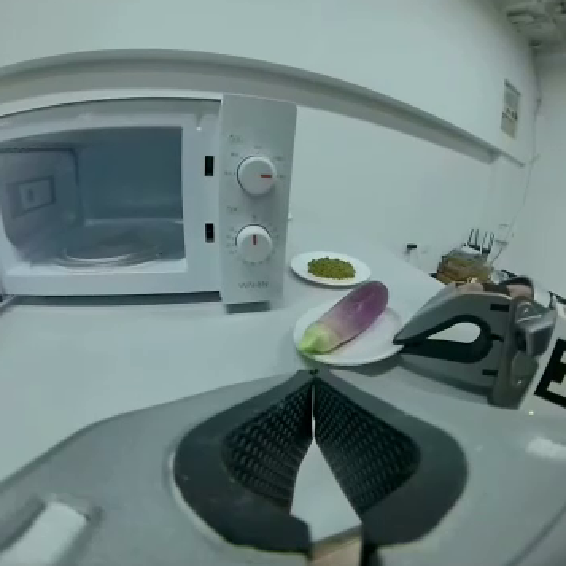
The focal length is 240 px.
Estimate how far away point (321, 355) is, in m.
0.217
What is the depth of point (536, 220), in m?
2.277
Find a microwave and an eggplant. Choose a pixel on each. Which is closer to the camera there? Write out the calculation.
Microwave: at (113, 209), depth: about 43.9 cm
Eggplant: at (348, 312), depth: about 24.8 cm
Comparison: 24.8 < 43.9
Closer to the camera: eggplant
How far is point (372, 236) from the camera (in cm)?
182.5
